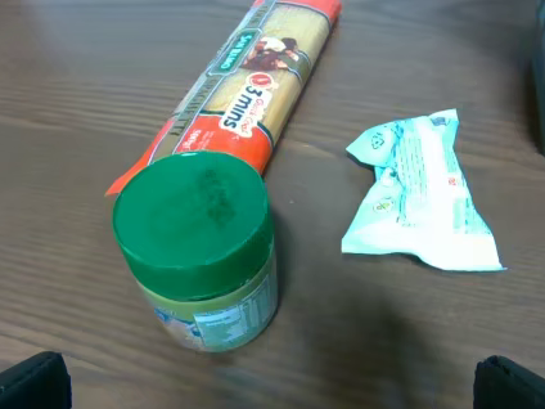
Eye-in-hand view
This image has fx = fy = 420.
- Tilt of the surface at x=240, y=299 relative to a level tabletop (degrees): 89°
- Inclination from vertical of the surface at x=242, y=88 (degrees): 88°
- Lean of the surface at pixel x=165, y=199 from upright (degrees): 87°
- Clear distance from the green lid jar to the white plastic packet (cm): 4 cm
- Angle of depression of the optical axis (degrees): 48°
